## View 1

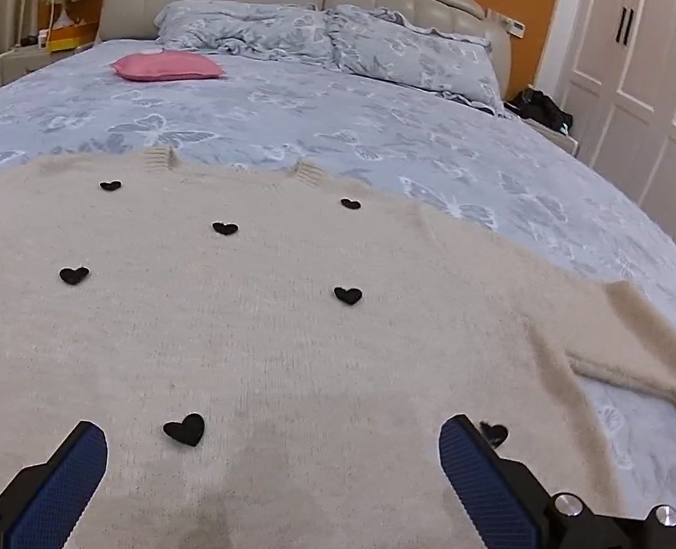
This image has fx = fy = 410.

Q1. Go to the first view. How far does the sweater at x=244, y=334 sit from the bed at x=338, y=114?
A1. The bed at x=338, y=114 and the sweater at x=244, y=334 are 611 millimetres apart.

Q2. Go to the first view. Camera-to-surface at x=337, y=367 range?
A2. Measured from the camera, the surface at x=337, y=367 is 224 millimetres away.

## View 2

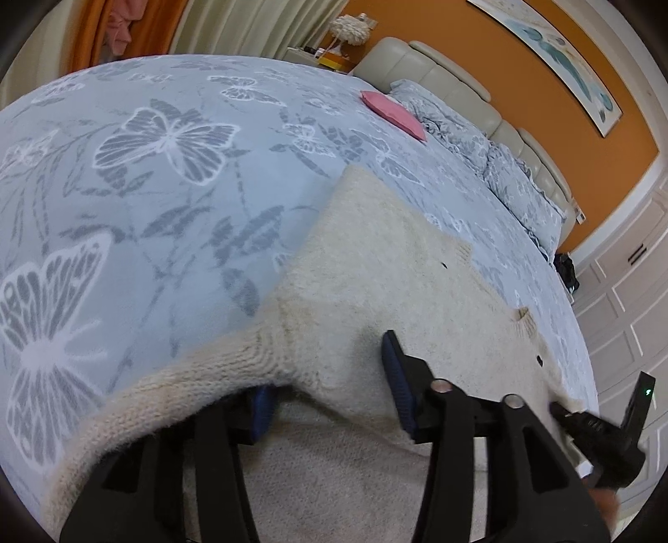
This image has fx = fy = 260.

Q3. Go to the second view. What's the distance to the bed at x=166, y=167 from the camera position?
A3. Relative to the camera, the bed at x=166, y=167 sits at a depth of 141 millimetres.

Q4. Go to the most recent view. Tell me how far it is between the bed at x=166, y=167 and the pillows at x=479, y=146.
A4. A straight line from the bed at x=166, y=167 to the pillows at x=479, y=146 would be 1349 millimetres long.

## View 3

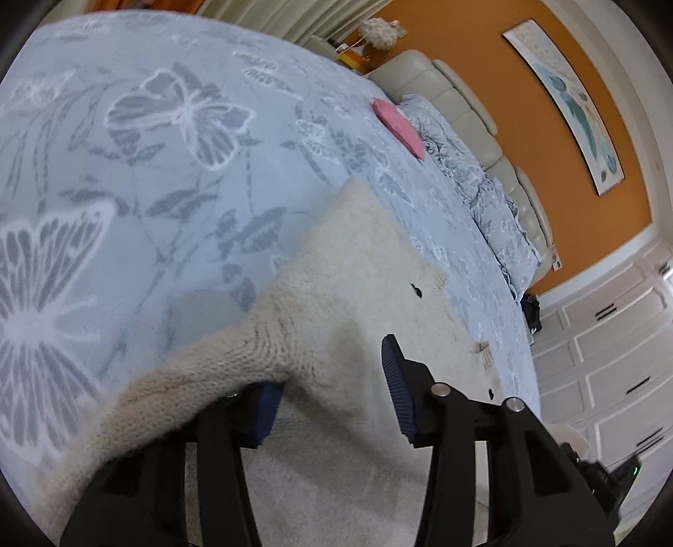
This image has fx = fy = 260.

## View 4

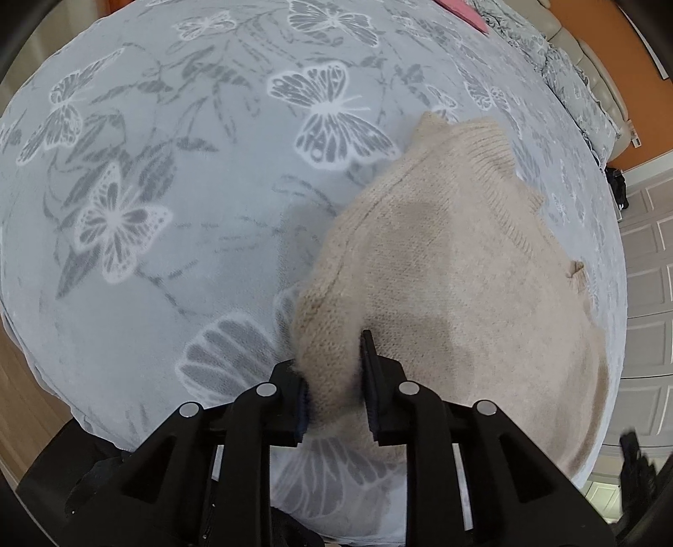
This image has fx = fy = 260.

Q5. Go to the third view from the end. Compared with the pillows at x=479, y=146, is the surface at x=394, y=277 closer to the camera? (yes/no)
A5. Yes.

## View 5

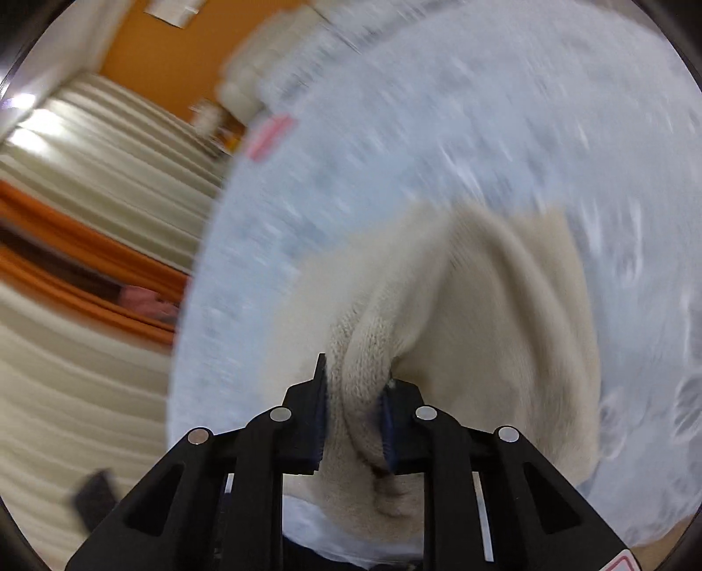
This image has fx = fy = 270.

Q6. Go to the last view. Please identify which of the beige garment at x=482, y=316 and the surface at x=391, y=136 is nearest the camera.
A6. Of the surface at x=391, y=136 and the beige garment at x=482, y=316, the one nearer the lens is the beige garment at x=482, y=316.

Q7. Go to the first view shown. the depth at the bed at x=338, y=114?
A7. The camera is separated from the bed at x=338, y=114 by 732 millimetres.

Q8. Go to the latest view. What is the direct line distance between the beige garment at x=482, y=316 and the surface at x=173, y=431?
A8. The vector from the beige garment at x=482, y=316 to the surface at x=173, y=431 has a length of 823 millimetres.

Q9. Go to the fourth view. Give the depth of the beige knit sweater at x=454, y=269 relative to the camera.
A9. The photo places the beige knit sweater at x=454, y=269 at a depth of 158 millimetres.

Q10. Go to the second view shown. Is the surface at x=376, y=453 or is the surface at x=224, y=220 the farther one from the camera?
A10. Between the surface at x=376, y=453 and the surface at x=224, y=220, the greater distance from the camera belongs to the surface at x=224, y=220.

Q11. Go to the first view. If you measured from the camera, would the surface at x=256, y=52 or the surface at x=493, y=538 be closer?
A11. Comparing how far the surface at x=256, y=52 and the surface at x=493, y=538 are from the camera, the nearer is the surface at x=493, y=538.

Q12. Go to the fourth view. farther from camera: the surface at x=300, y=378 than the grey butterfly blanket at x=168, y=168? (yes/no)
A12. No.

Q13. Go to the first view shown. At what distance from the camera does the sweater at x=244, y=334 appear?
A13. Along the camera's viewing axis, the sweater at x=244, y=334 is 225 millimetres out.

